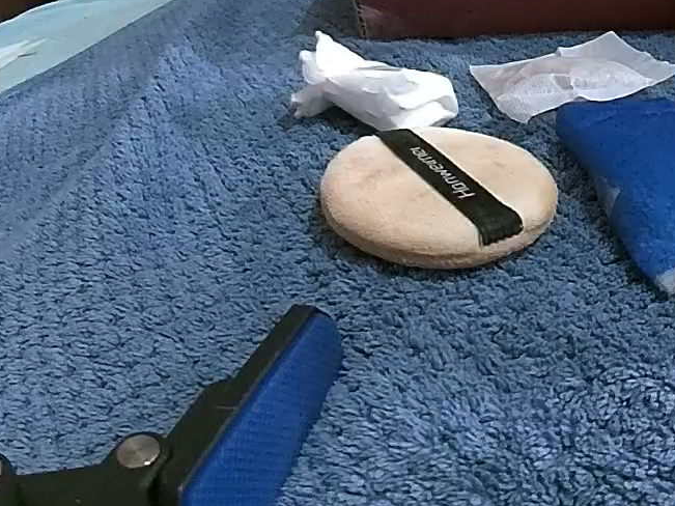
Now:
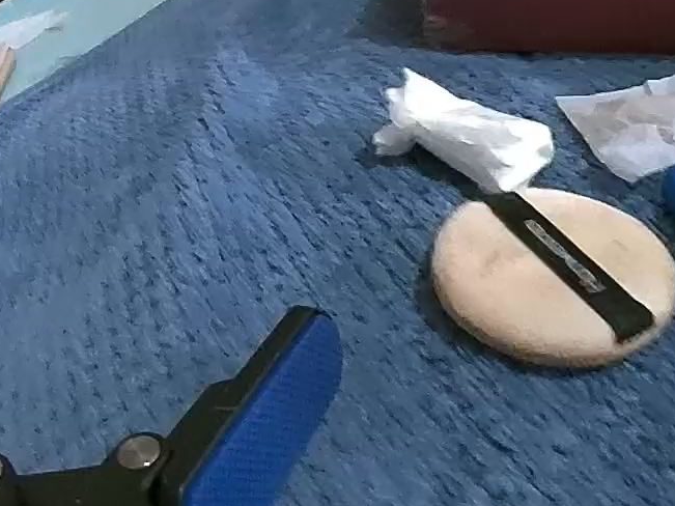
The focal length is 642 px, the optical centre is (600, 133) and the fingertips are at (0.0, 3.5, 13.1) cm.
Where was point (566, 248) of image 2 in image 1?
[445, 166]
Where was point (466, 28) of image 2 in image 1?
[395, 19]
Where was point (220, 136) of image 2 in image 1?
[158, 108]
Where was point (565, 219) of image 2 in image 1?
[451, 147]
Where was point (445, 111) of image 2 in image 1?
[353, 68]
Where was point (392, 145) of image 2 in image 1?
[307, 104]
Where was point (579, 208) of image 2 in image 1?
[467, 140]
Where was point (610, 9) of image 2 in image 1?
out of view
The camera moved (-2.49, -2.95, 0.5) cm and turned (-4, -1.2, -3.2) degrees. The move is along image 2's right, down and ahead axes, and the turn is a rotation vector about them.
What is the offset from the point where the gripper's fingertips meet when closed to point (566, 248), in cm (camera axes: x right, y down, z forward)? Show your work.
Match in image 1: (445, 166)
Lens distortion: small
With the camera's turn undone = (445, 166) rotated by (4, 1.2, 3.2) degrees = (459, 113)
Disparity in y = 113 - 248 = -135 px
Pixels from centre = 113 - 133 = -20 px
Depth = (focal length * move down - pixels from centre * move ahead) / disparity = (642 * (-2.95) - (-20) * 0.5) / (-135) = (-1893.9 - (-10)) / (-135) = -1883.9 / (-135) = 14.0 cm
Right of the camera = (x - centre x) * depth / focal length = (566 - 600) * 14.0 / 642 = -0.7 cm
Down from the camera = (y - centre y) * depth / focal length = (248 - 133) * 14.0 / 642 = 2.5 cm
From the fingertips = (right, down, depth) - fingertips = (-0.7, 2.5, 14.0) - (0.0, 3.5, 13.1) = (-0.7, -1.0, 0.9) cm
Would the fingertips close on that exact spot? maybe
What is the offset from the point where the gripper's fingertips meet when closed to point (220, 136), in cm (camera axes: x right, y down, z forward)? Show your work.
Match in image 1: (158, 108)
Lens distortion: too large to triangulate
Depth by eye ≈ 18.4 cm
Right of the camera ≈ -12.5 cm
Down from the camera ≈ 0.1 cm
From the fingertips = (right, down, depth) - fingertips = (-12.5, 0.1, 18.4) - (0.0, 3.5, 13.1) = (-12.5, -3.4, 5.3) cm
Would the fingertips close on that exact spot? no
